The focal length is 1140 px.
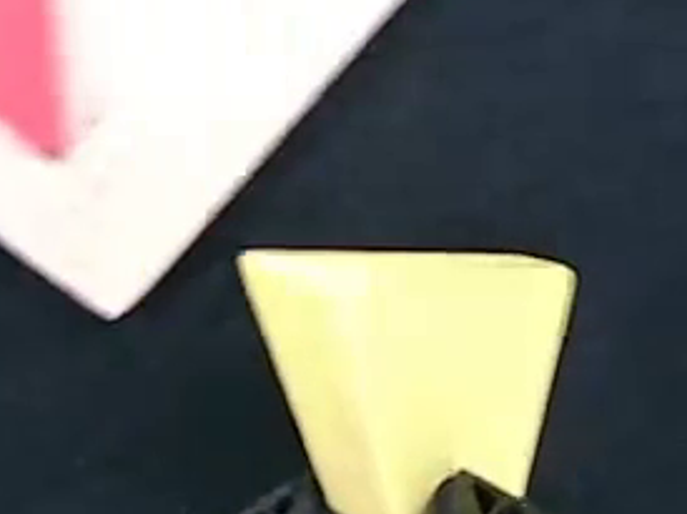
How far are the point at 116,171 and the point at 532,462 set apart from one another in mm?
65

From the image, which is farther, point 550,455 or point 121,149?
point 550,455

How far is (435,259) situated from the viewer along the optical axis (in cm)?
12.9

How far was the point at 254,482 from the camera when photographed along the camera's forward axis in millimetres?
144

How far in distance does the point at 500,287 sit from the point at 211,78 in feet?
0.13

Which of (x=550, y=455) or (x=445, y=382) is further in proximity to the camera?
(x=550, y=455)

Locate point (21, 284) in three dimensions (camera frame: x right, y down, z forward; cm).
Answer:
(-3.5, 0.3, 13.2)

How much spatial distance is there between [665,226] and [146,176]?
0.07m

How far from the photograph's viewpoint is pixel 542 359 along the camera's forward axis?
145 millimetres

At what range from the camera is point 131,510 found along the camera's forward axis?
14.1cm

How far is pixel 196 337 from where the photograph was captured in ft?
0.45

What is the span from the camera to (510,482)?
14.5cm

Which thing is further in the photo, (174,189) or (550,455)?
(550,455)

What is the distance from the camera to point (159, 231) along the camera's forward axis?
13.3 centimetres

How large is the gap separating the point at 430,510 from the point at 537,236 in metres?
0.04

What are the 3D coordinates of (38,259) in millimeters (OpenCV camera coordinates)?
(-33, 1, 131)

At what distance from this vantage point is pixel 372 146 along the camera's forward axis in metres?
0.14

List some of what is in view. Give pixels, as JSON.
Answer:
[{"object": "yellow triangle", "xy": [412, 362]}]
